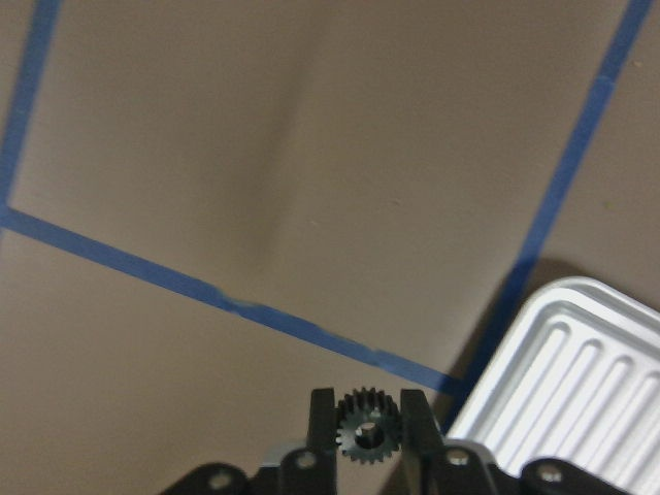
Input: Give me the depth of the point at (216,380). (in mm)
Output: About 238 millimetres
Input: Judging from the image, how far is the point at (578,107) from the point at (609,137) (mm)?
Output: About 21 millimetres
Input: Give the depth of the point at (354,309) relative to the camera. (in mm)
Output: About 233 millimetres
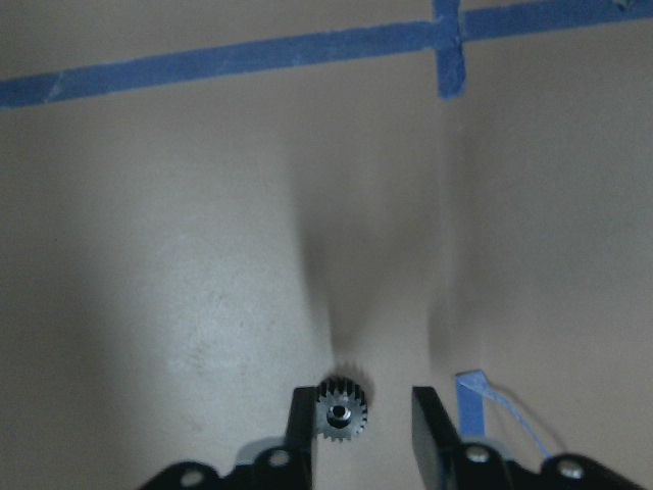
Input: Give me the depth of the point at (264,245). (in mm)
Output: About 179 millimetres
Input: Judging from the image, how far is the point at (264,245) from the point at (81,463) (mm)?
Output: About 124 millimetres
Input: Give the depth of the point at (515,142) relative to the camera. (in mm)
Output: About 169 millimetres
